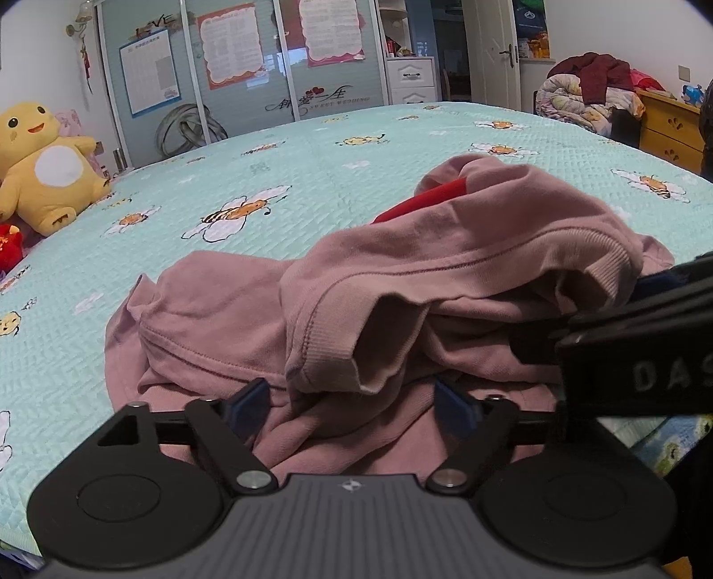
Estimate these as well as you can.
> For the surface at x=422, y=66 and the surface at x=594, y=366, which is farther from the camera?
the surface at x=422, y=66
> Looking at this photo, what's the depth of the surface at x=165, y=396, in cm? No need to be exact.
17 centimetres
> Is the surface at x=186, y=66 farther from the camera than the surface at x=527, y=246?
yes
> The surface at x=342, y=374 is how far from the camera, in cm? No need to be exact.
12 centimetres
